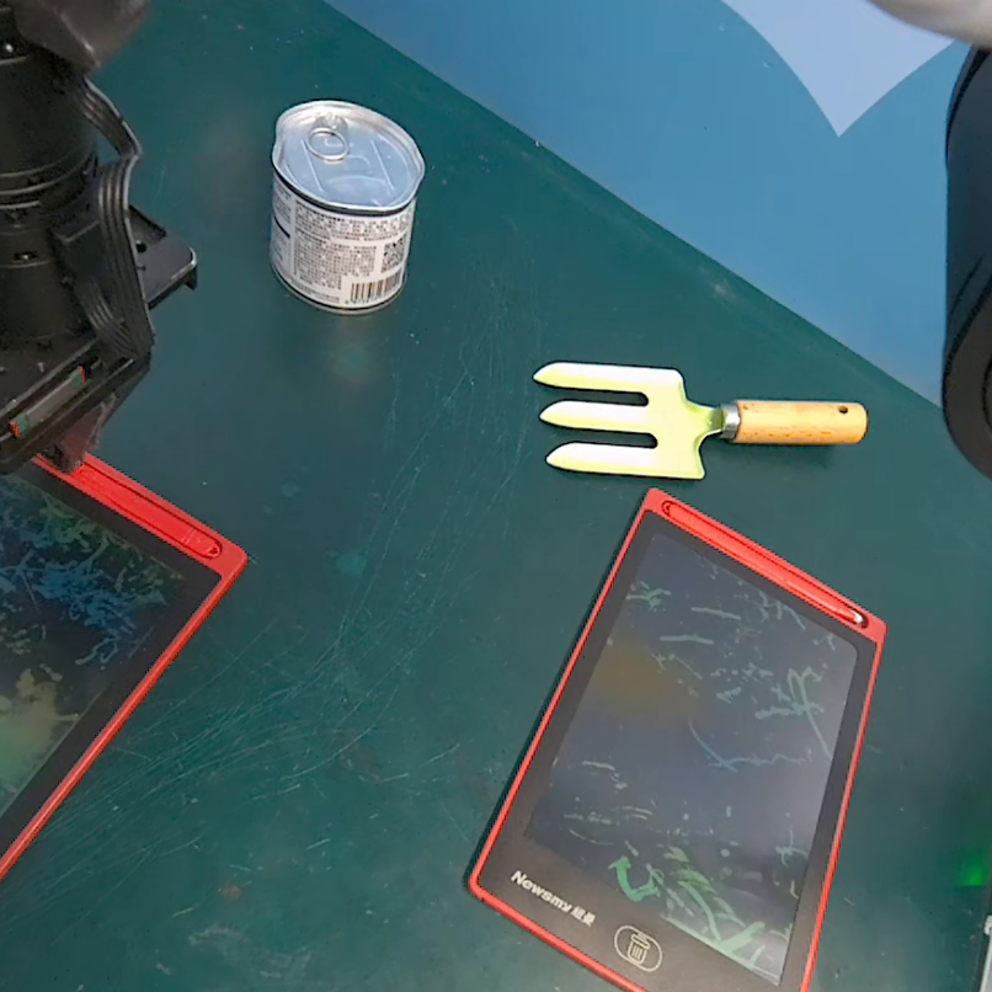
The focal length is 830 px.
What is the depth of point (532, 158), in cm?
53.7
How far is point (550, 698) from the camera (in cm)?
36.5
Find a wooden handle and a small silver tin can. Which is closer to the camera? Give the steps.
Wooden handle: at (801, 425), depth ≈ 46.7 cm
Small silver tin can: at (348, 204), depth ≈ 38.8 cm
Compare the depths: 38.8 < 46.7
Closer: small silver tin can
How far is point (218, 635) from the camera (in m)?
0.338
